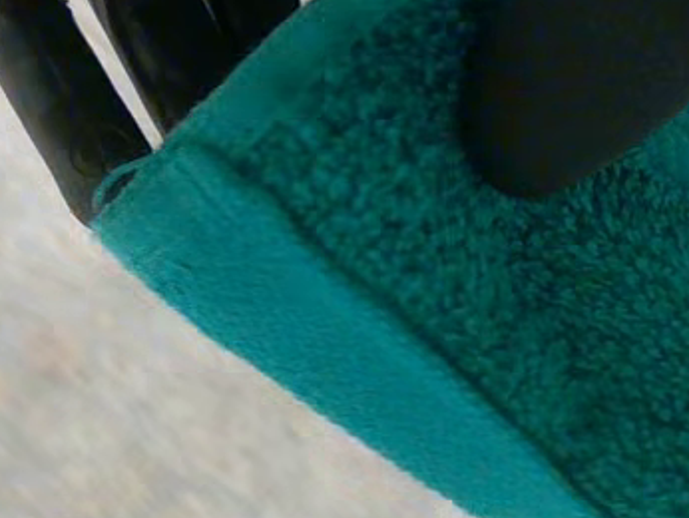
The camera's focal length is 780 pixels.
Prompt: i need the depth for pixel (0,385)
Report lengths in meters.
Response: 0.66

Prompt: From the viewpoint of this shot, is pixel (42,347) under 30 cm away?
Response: No.

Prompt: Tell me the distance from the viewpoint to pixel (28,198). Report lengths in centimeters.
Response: 68

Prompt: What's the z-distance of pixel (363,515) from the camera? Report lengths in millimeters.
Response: 733

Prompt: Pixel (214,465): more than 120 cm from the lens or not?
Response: No.

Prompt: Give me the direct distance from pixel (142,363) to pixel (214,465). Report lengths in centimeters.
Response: 11

